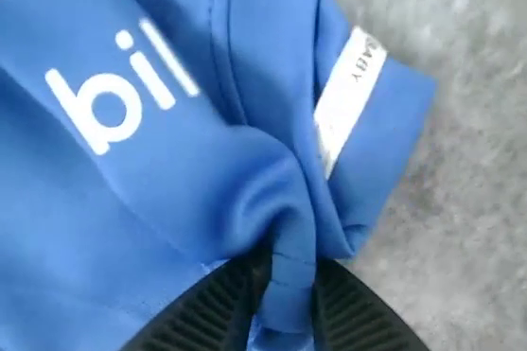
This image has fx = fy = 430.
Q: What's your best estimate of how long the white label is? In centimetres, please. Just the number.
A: 3.4
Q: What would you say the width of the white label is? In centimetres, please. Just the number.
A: 1.2
